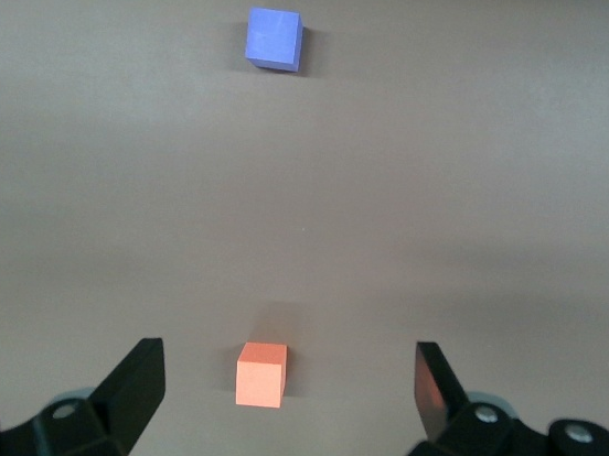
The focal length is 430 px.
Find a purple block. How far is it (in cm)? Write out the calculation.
Pixel: (274, 38)
Edge pixels: (271, 68), (277, 10)
Apparent span = √((277 − 271)² + (68 − 10)²) = 58 px
True span ≈ 6.7 cm
Depth = focal length × true span / apparent span = 430 × 6.7 / 58 = 49.7 cm
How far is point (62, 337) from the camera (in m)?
0.628
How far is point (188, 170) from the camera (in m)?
0.592
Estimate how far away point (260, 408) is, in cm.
63.1
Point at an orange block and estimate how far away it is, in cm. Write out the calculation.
Pixel: (260, 373)
Edge pixels: (236, 373), (286, 376)
Apparent span = √((286 − 236)² + (376 − 373)²) = 50 px
True span ≈ 6.6 cm
Depth = focal length × true span / apparent span = 430 × 6.6 / 50 = 56.8 cm
